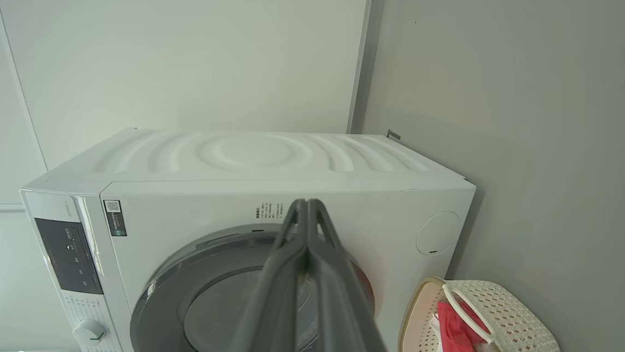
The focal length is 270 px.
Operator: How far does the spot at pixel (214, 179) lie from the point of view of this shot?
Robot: ~381 millimeters
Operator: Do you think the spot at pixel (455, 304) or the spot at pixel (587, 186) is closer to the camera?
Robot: the spot at pixel (587, 186)
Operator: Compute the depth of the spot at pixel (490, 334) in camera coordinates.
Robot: ~357 millimeters
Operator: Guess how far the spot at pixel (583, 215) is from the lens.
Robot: ~343 millimeters
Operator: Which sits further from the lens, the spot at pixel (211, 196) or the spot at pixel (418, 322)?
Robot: the spot at pixel (418, 322)
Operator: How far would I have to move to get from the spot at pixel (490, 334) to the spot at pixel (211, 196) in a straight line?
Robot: ~410 millimeters
